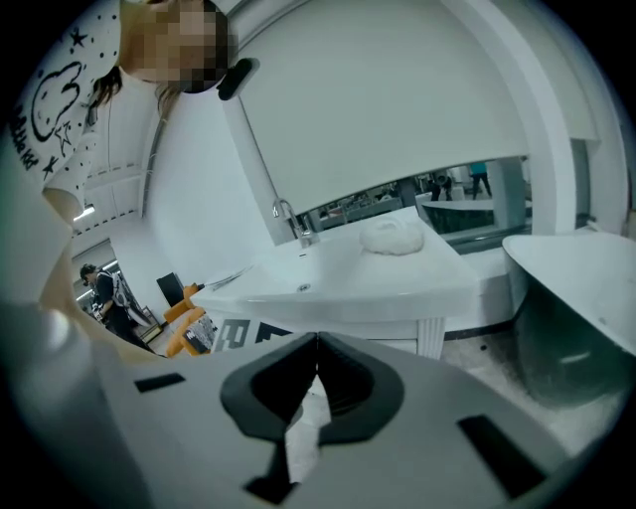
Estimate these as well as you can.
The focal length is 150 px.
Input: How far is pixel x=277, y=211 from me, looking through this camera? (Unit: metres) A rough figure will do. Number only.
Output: 0.57
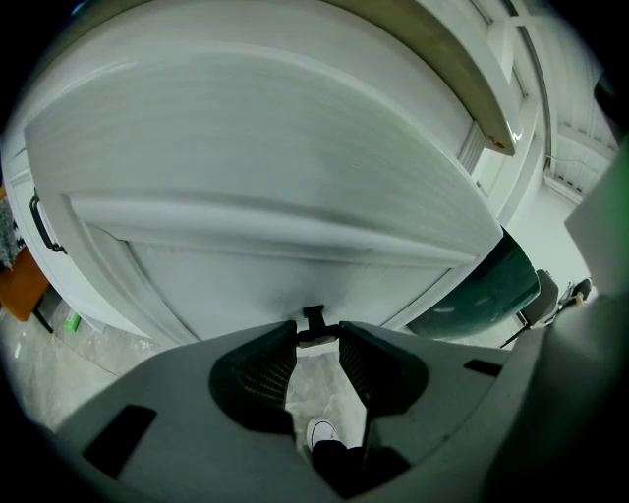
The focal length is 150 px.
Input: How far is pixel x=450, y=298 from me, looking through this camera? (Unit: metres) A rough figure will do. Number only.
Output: 0.50
